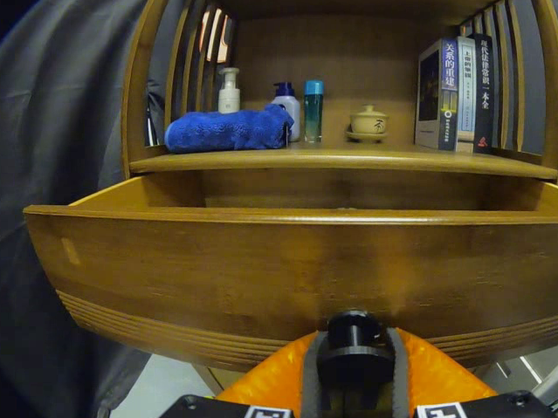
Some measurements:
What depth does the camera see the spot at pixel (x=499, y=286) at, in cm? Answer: 12.0 centimetres.
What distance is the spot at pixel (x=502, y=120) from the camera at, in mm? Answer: 337 millimetres.
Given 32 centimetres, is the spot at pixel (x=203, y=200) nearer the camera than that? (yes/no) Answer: No.
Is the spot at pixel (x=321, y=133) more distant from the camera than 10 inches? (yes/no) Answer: Yes.
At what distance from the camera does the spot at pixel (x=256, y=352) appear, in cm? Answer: 16.4 centimetres.
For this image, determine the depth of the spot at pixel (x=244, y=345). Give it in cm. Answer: 16.7 centimetres.
